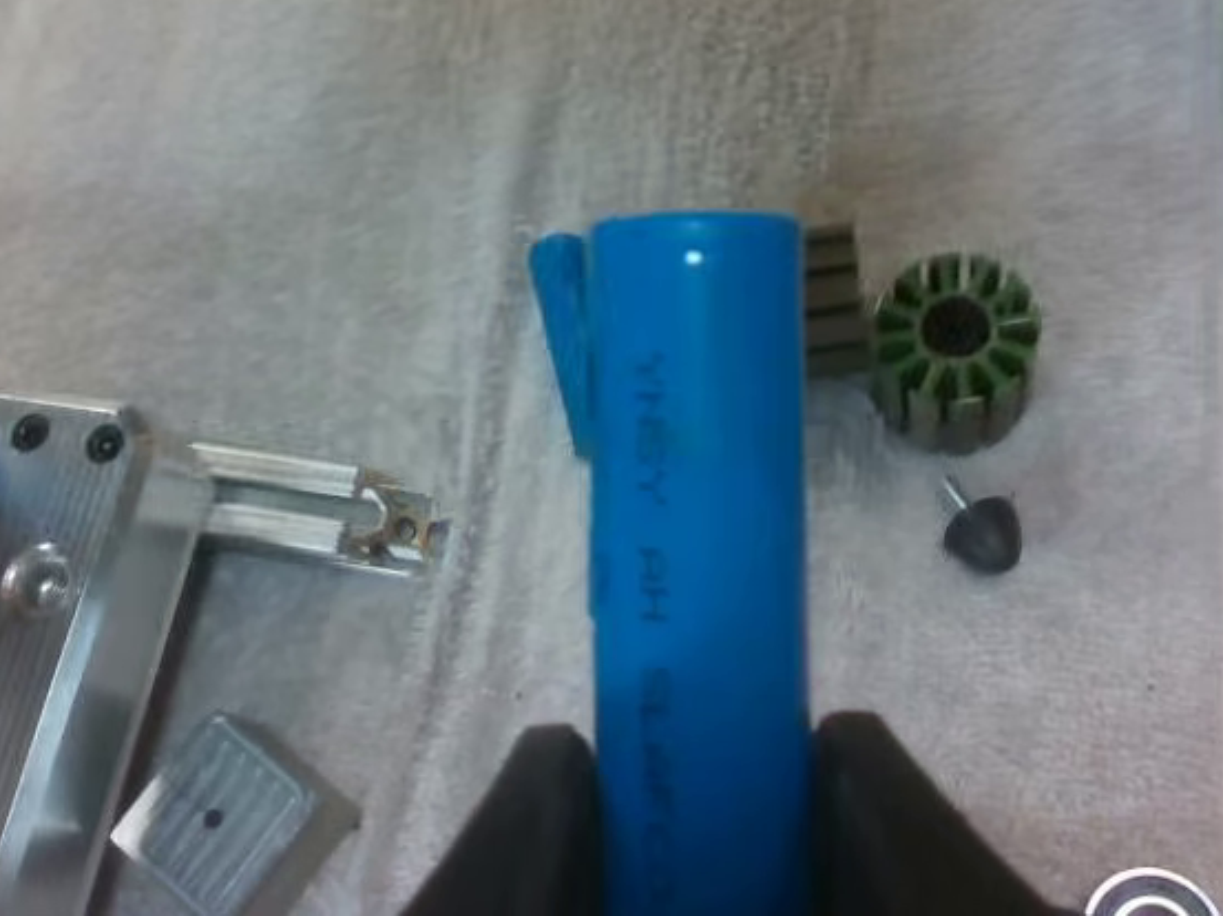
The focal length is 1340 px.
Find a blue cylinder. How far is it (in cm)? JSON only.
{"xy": [693, 295], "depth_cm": 9.0}
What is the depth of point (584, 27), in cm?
42.7
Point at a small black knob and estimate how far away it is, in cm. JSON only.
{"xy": [983, 534], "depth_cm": 33.4}
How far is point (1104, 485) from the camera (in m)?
0.347
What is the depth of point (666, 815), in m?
0.091
